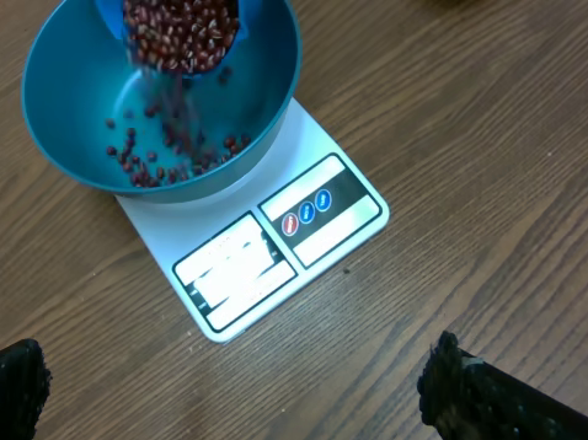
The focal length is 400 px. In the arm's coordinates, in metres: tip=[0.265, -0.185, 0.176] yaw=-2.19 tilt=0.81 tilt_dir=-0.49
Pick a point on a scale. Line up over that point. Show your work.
Scale: at (271, 251)
Spot straight below the gripper: (277, 366)
Gap right in the image ≈ -0.001 m
Gap up in the image ≈ 0.074 m
Image right, in the arm's axes = (cos(yaw), sin(yaw)) = (cos(-2.19), sin(-2.19)) = (-0.580, -0.814)
Image up, in the arm's axes = (-sin(yaw), cos(yaw)) = (0.814, -0.580)
Move = gap right * image right + gap up * image up = -0.001 * (-0.580, -0.814) + 0.074 * (0.814, -0.580) = (0.061, -0.042) m
Target = tip + move = (0.265, -0.185) + (0.061, -0.042) = (0.326, -0.227) m
Length of the move = sqrt(0.061^2 + (-0.042)^2) = 0.074 m
Lined up before the move (within 0.02 m)? 0.074 >= 0.02, so no
